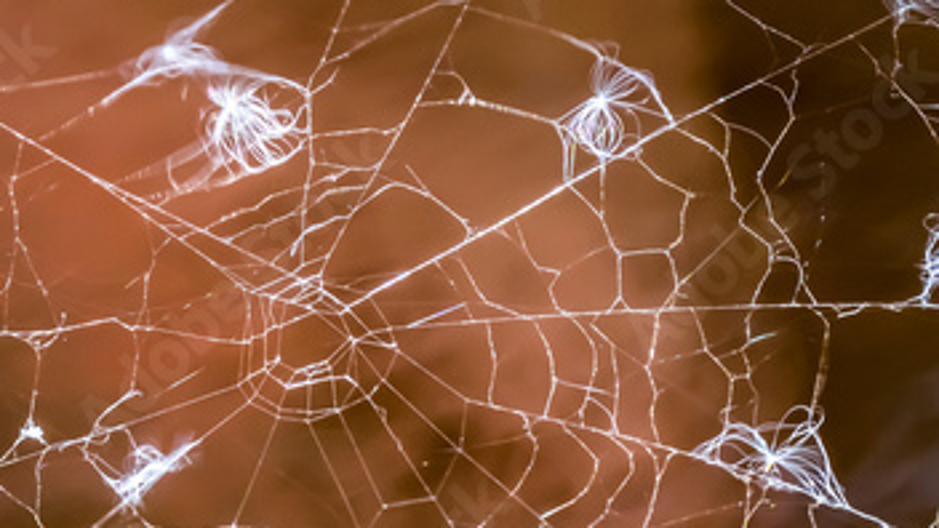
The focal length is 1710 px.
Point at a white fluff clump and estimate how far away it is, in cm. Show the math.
Position in the image: (780, 457)
Opposite edges: (713, 438), (841, 486)
Apparent span = √((841 - 713)² + (486 - 438)²) = 137 px
Real span ≈ 1.7 cm
Depth = focal length × real span / apparent span = 1710 × 1.7 / 137 = 21.2 cm
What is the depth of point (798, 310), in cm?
21.2
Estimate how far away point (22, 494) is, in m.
0.209
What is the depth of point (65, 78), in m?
0.205
